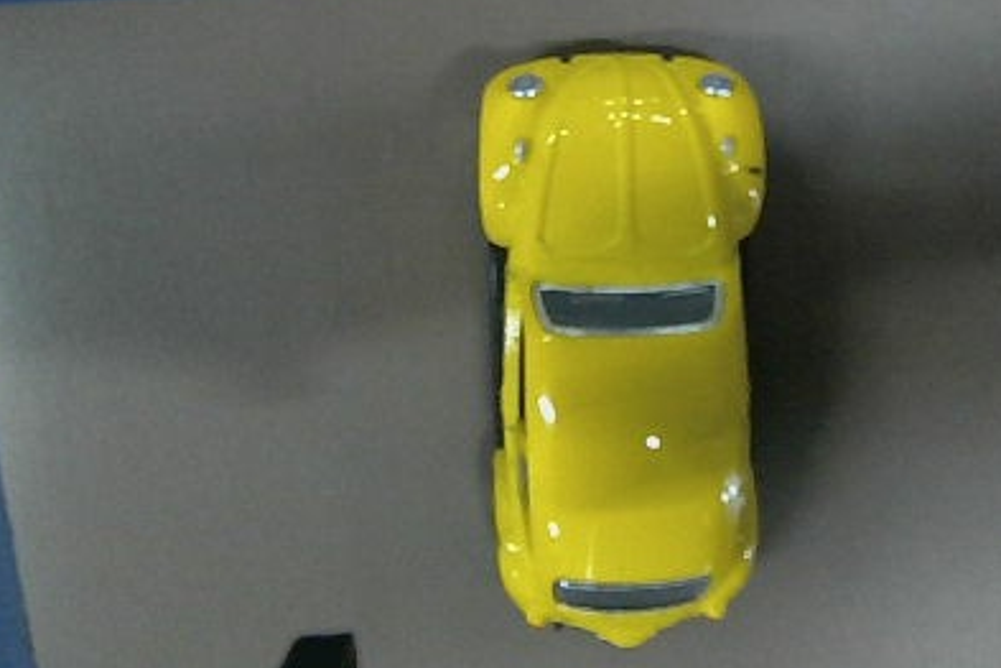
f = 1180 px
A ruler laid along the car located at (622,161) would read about 10 cm.
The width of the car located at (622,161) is 4 cm.
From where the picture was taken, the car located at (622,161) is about 19 cm away.
